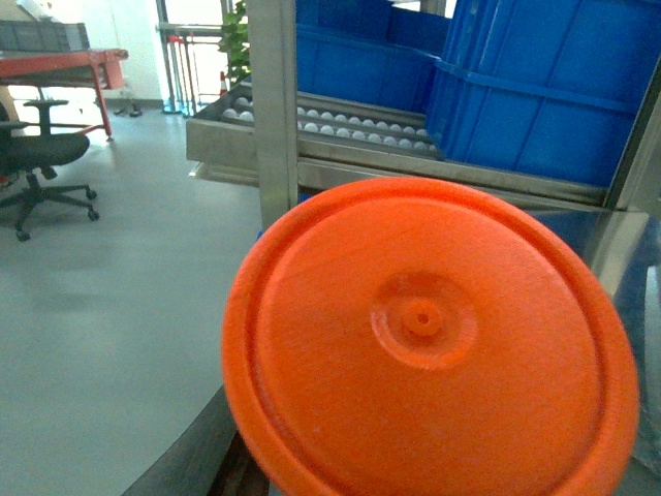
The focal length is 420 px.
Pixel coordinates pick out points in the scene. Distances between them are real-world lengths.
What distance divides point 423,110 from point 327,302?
1.245 meters

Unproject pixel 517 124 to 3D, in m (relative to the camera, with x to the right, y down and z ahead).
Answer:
(0.332, -0.245, 0.759)

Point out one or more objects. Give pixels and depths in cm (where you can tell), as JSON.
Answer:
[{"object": "steel post", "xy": [273, 103], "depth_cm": 64.3}, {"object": "orange round lid-like disc", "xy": [429, 341], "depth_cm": 7.2}, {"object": "red table", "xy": [62, 66]}]

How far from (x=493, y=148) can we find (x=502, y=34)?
192 millimetres

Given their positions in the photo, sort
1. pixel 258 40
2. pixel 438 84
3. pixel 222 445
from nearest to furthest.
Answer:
pixel 222 445, pixel 258 40, pixel 438 84

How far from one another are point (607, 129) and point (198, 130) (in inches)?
28.81

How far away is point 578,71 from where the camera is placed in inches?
27.93

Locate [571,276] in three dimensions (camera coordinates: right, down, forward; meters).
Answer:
(0.039, 0.003, 0.069)

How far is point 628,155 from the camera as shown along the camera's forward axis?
0.704 m

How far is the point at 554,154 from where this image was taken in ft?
2.573

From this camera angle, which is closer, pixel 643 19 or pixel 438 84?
pixel 643 19

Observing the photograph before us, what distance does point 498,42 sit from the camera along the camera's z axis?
69.6 centimetres

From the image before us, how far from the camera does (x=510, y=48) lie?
69.9 centimetres

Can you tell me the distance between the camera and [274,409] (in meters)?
0.066

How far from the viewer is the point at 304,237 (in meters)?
0.071

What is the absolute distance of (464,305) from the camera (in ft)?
0.239

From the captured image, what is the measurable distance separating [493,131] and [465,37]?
0.189 meters

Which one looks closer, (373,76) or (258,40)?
(258,40)
